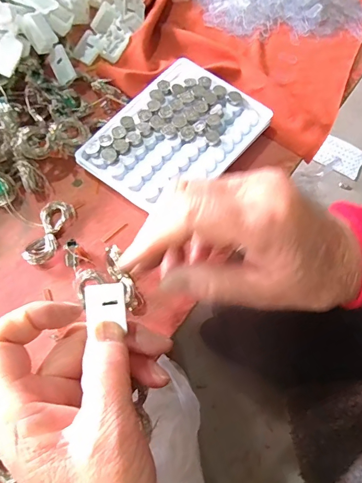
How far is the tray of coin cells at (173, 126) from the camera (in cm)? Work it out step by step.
Edge pixels: (116, 191), (231, 84)
Real size: about 12.1 cm
Size in pixels = sqrt((231 - 116)^2 + (191 - 84)^2) = 157 px
Focal length: about 380 px
Distance = focal length * real size / size in pixels = 380 * 12.1 / 157 = 29.3 cm
